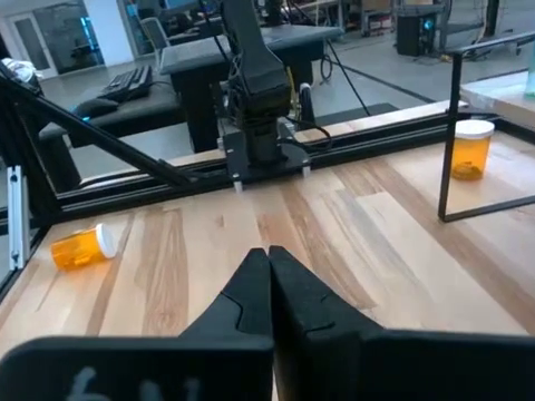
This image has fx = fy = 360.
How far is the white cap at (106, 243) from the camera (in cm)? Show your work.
True size ~ 4.7 cm
Edge pixels: (99, 223), (111, 258)
Size in the image = sqrt((111 - 99)**2 + (258 - 223)**2) = 37 px
Distance from the camera = focal length * true size / size in the image = 360 * 4.7 / 37 = 45.7 cm
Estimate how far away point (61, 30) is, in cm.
424.0
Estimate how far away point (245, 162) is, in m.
0.58
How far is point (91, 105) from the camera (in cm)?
88.7
